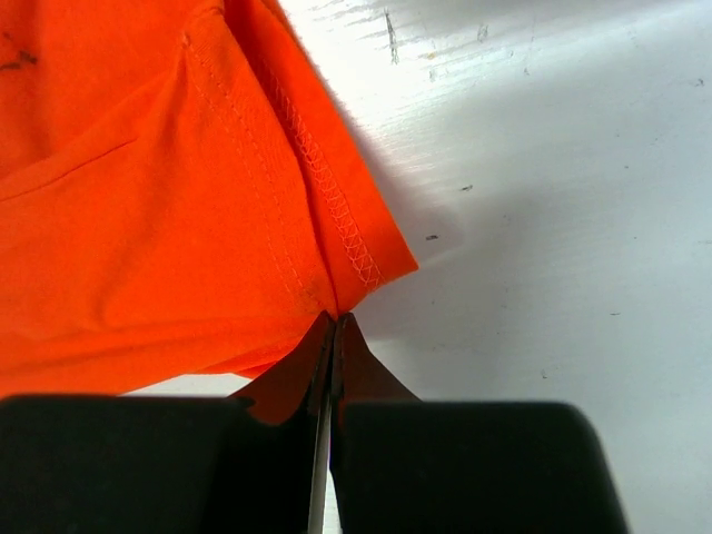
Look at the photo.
camera depth of point <397, 135>:
0.15 meters
point <605, 189> to point <397, 135> dist:
0.07 meters
point <415, 238> / point <196, 274> distance:
0.09 meters
